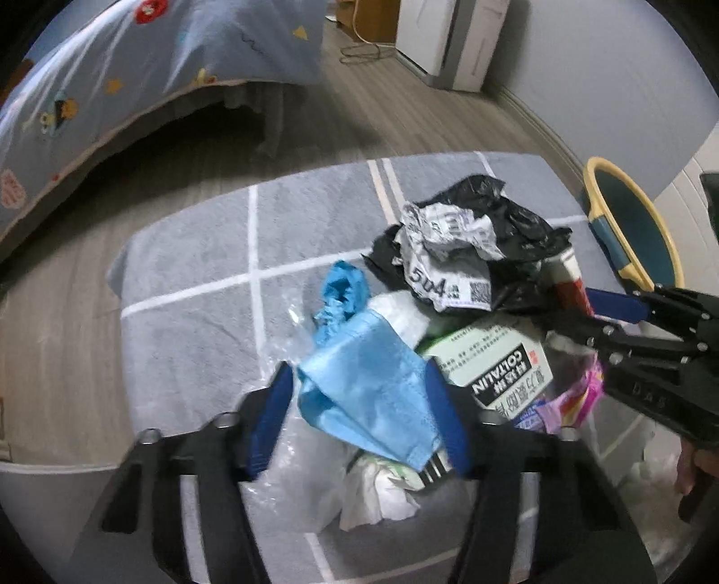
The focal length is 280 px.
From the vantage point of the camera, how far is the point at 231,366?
17.4 cm

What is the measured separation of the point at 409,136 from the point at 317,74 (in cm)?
28.9

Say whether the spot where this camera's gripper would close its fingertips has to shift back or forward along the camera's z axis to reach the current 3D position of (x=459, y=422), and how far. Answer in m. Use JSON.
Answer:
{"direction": "back", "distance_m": 0.057}

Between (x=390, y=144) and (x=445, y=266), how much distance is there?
1.865 feet

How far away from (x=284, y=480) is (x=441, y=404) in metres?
0.128

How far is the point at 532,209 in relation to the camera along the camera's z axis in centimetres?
24.3

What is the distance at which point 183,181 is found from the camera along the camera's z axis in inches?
20.94

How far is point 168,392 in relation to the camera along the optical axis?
16.1 cm

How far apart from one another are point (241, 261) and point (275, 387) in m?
0.142

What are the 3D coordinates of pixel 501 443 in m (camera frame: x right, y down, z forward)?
(0.039, 0.040, 0.061)

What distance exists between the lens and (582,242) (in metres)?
0.231

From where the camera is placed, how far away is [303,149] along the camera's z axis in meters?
0.578

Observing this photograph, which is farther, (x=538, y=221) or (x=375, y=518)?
(x=538, y=221)

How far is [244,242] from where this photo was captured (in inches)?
8.27

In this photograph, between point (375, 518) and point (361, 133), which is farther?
point (361, 133)

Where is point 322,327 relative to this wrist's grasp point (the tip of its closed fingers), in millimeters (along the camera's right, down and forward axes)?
(-21, -17, 27)

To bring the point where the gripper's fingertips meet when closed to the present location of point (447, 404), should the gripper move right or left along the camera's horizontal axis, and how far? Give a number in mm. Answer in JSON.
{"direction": "right", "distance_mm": 30}

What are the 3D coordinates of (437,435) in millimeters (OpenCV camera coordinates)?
(38, 68, 120)

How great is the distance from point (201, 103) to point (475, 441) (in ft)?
2.293

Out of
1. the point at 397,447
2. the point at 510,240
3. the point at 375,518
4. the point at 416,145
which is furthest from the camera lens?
the point at 416,145

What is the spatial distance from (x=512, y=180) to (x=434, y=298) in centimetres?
21.6

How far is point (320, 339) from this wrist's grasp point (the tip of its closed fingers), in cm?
3.4

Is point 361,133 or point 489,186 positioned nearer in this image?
point 489,186

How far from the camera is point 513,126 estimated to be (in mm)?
712

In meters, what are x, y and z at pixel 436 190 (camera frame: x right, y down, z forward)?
(0.072, -0.101, 0.242)

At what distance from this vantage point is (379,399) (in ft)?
0.375

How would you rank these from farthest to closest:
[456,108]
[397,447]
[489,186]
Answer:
[456,108], [489,186], [397,447]
